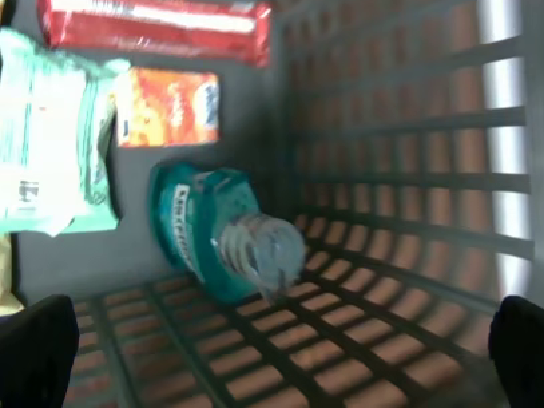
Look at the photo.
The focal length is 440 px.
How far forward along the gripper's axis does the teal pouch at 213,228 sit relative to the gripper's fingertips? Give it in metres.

about 0.124 meters

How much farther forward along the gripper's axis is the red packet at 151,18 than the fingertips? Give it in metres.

about 0.270 meters

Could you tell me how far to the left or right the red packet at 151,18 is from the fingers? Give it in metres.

left: 0.097 meters

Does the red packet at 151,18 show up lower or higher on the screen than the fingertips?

higher

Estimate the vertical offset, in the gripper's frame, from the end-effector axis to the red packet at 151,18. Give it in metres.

up: 0.031 meters

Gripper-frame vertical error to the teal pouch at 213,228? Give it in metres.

down: 0.059 meters

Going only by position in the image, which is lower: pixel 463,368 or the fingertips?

pixel 463,368

